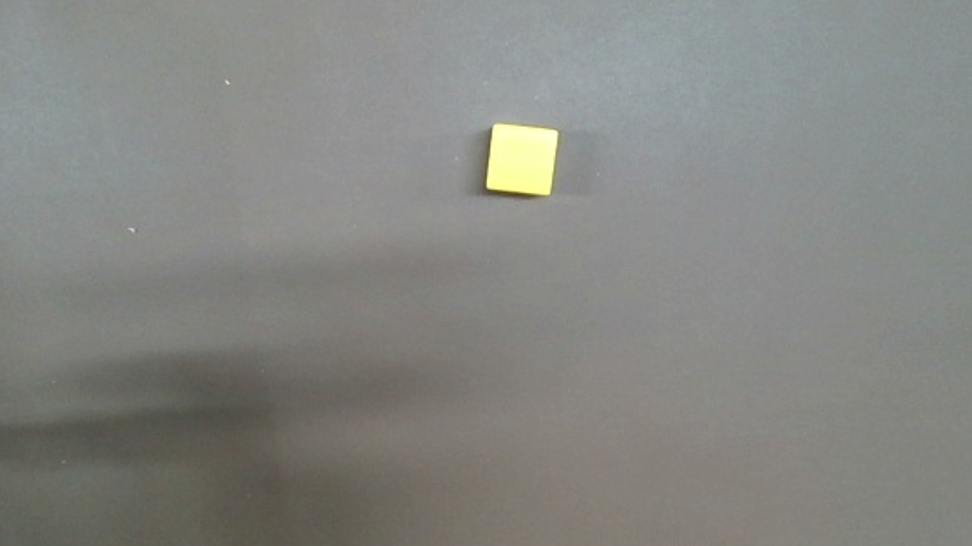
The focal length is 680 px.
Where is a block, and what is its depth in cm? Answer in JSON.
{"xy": [522, 160], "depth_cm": 52.4}
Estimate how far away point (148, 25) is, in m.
0.548
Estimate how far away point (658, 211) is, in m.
0.577
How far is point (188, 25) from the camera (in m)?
0.547
